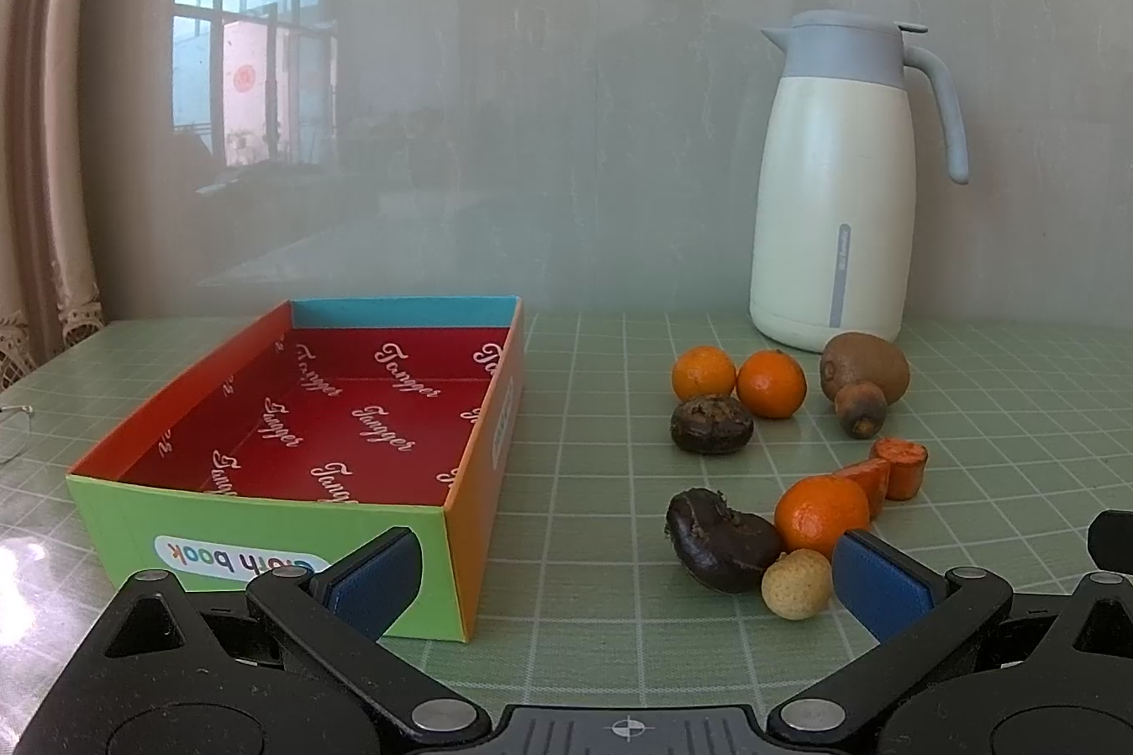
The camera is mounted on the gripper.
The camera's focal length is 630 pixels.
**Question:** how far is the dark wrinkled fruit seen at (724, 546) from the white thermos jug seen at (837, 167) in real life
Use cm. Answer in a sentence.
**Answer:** The actual distance between the white thermos jug seen at (837, 167) and the dark wrinkled fruit seen at (724, 546) is close to 32 centimetres.

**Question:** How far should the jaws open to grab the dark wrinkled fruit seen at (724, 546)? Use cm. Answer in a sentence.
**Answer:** From the image, the width of the dark wrinkled fruit seen at (724, 546) is estimated at 4 centimetres.

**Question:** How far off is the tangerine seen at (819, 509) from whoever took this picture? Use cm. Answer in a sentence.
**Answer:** The depth at the tangerine seen at (819, 509) is 24 centimetres.

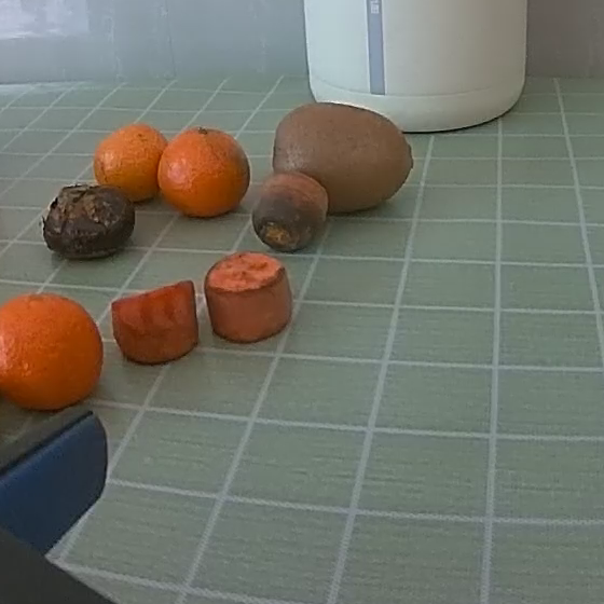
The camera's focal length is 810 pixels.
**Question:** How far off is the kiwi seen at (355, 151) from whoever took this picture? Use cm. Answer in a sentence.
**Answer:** The depth at the kiwi seen at (355, 151) is 35 centimetres.

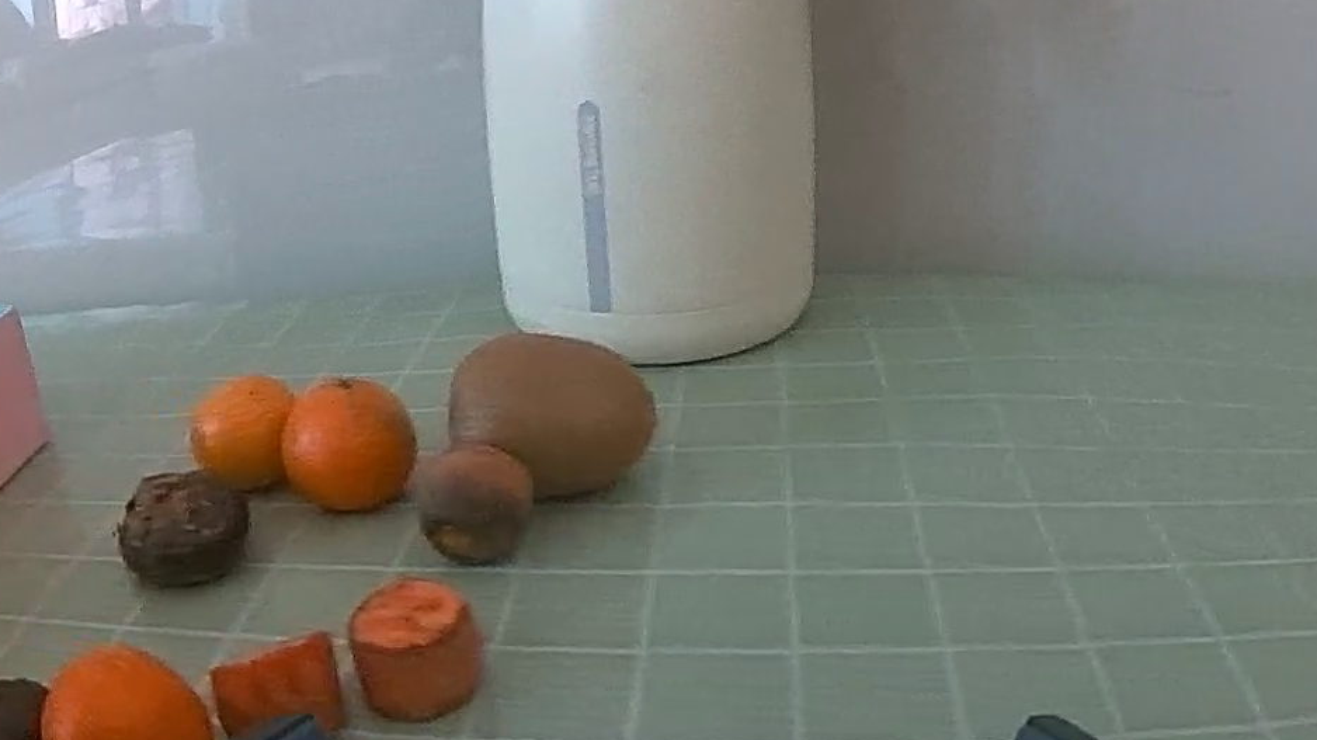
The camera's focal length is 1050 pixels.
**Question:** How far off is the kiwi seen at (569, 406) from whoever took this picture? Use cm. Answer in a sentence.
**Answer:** The depth at the kiwi seen at (569, 406) is 30 centimetres.

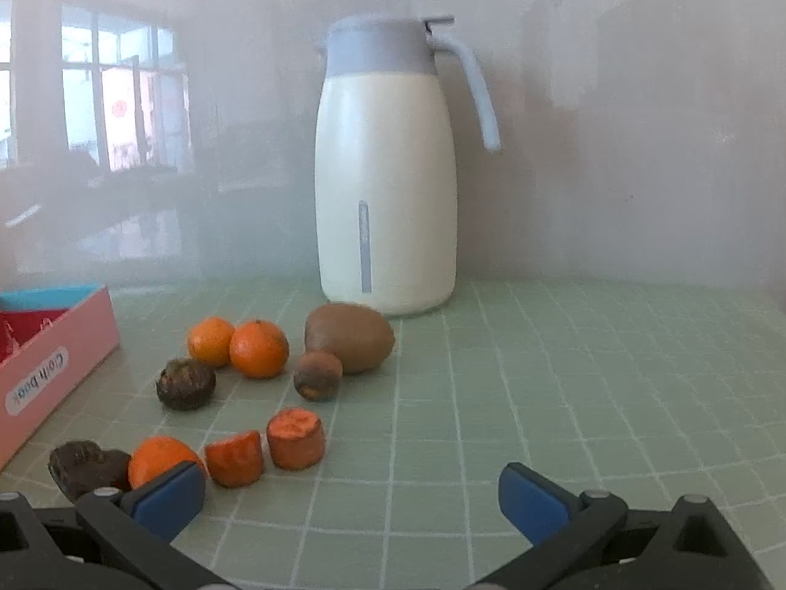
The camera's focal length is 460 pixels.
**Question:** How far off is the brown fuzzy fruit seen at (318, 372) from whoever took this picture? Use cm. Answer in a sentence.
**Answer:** The depth at the brown fuzzy fruit seen at (318, 372) is 28 centimetres.

